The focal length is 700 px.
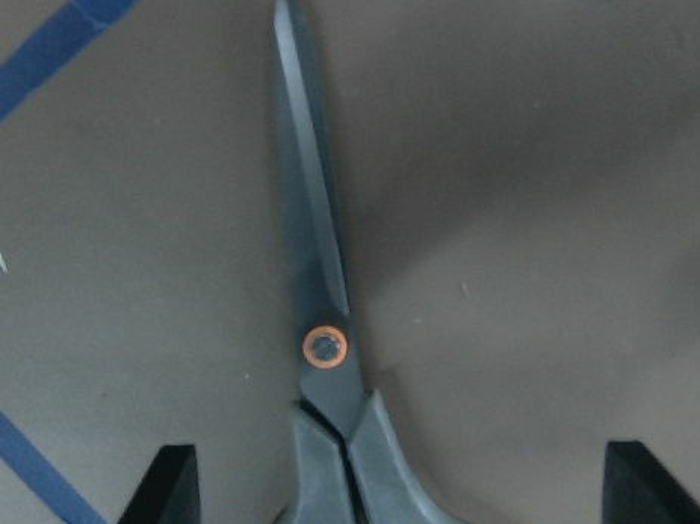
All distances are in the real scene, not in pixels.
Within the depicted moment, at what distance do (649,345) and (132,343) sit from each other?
13.6 centimetres

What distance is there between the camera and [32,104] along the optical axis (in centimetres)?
17.4

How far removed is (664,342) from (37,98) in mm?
171

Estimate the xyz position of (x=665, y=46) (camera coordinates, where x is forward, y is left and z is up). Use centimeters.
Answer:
(16.4, -7.4, 5.1)

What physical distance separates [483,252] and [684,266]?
0.165 ft

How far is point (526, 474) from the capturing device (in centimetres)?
19.1

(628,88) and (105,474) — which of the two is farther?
(105,474)

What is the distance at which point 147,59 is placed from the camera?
170mm

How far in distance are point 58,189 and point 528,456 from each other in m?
0.143

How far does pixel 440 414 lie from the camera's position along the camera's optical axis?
0.618 feet

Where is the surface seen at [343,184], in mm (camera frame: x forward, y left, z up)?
(175, 2, 19)

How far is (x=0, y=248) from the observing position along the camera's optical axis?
0.183 m

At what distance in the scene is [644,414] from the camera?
0.186m

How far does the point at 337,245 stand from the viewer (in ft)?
0.573

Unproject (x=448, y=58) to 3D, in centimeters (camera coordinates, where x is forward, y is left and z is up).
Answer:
(16.7, -2.3, 4.9)

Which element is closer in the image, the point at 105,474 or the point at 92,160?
the point at 92,160

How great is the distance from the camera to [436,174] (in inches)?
6.84

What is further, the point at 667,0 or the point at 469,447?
the point at 469,447

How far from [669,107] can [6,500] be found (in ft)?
0.681

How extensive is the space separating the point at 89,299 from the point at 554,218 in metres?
0.122

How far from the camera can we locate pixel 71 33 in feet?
0.557
